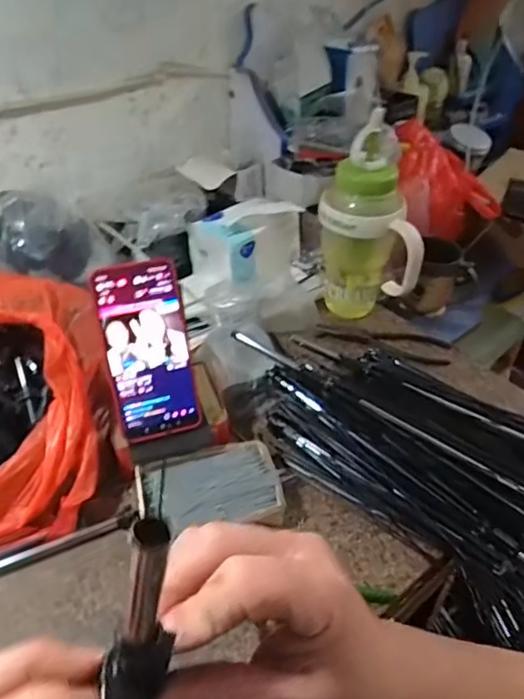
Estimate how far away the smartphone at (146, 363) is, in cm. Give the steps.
Opposite edges: (129, 262), (168, 436)
Physical size parallel to the image plane: about 16.6 cm
Size in the image = sqrt((168 - 129)^2 + (436 - 262)^2) = 178 px
Focal length: about 550 px
Distance = focal length * physical size / size in the image = 550 * 16.6 / 178 = 51.3 cm
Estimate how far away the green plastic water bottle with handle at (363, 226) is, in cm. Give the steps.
Opposite edges: (376, 107), (391, 297)
Physical size parallel to the image plane: about 24.5 cm
Size in the image = sqrt((391 - 376)^2 + (297 - 107)^2) = 191 px
Distance = focal length * physical size / size in the image = 550 * 24.5 / 191 = 70.5 cm
